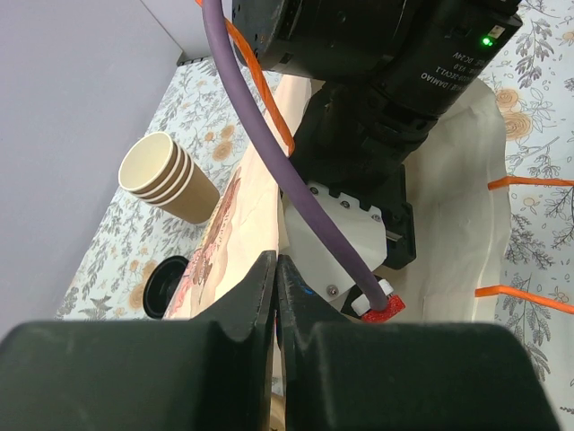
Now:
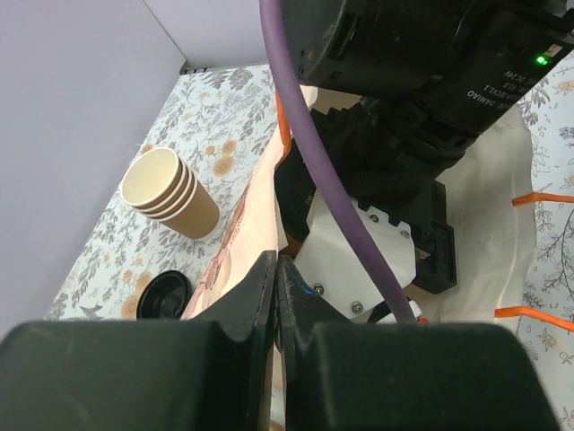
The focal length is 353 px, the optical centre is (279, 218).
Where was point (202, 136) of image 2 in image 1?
[200, 123]
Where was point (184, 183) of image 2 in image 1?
[179, 166]
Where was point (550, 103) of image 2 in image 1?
[554, 55]
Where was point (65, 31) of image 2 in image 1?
[59, 28]
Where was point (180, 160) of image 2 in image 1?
[176, 144]
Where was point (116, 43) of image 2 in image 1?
[110, 38]
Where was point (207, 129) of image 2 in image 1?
[205, 117]
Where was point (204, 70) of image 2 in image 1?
[200, 60]
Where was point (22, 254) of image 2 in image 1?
[32, 250]
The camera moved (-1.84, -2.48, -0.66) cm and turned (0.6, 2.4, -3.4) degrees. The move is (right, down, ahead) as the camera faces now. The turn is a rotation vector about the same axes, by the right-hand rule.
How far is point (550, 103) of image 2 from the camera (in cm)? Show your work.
In image 1: (554, 55)
Lens distortion: small
Corrected for the turn = (554, 55) rotated by (-0.6, -2.4, 3.4) degrees = (538, 80)
Parallax in y = 80 − 103 = -23 px
Pixels from centre = 80 − 218 = -138 px
Depth = (focal length × move down − pixels from centre × move ahead) / parallax = (353 × (-2.48) − (-138) × (-0.66)) / (-23) = (-875.44 − 91.08) / (-23) = -966.52 / (-23) = 42.0 cm
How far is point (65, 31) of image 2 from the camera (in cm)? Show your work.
In image 1: (59, 28)
Lens distortion: small
Corrected for the turn = (59, 28) rotated by (-0.6, -2.4, 3.4) degrees = (51, 14)
Parallax in y = 14 − 31 = -17 px
Pixels from centre = 14 − 218 = -204 px
Depth = (focal length × move down − pixels from centre × move ahead) / parallax = (353 × (-2.48) − (-204) × (-0.66)) / (-17) = (-875.44 − 134.64) / (-17) = -1010.08 / (-17) = 59.4 cm
